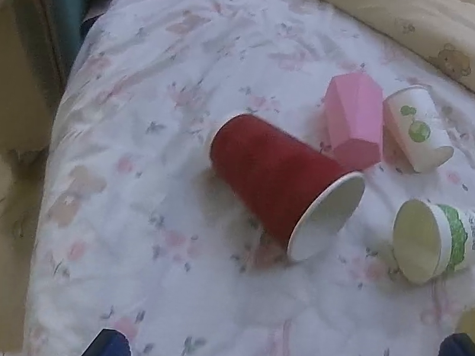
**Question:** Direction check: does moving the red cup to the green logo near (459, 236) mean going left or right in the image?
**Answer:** right

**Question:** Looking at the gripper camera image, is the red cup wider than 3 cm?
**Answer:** yes

